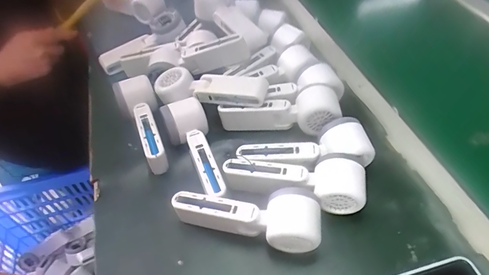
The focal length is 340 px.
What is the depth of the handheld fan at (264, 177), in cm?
41.1
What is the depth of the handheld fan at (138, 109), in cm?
49.0
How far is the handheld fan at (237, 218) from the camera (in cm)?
38.2
